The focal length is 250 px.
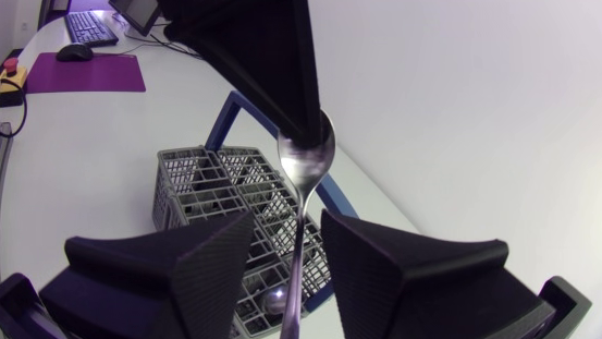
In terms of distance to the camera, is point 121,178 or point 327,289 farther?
point 121,178

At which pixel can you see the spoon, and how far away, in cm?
(306,170), 12.6 cm

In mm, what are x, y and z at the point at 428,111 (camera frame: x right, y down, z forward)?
(362, -157, 621)

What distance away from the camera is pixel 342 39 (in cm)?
76.4

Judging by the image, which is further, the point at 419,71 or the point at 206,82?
the point at 206,82

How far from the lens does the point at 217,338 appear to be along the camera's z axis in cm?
8.2

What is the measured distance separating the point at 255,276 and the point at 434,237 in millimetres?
633

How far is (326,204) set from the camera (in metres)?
0.178

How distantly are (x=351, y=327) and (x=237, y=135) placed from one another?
0.536 meters

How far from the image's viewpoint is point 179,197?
0.219 m

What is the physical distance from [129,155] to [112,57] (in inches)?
17.68

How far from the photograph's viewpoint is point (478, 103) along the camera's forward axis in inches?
20.45

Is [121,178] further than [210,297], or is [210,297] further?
[121,178]

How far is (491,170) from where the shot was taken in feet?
1.706

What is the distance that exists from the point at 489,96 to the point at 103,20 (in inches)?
58.02

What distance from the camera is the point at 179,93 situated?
1.910ft

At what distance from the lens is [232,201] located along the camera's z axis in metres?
0.256

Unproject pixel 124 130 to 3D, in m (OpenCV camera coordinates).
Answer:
(-0.340, -0.070, 0.386)
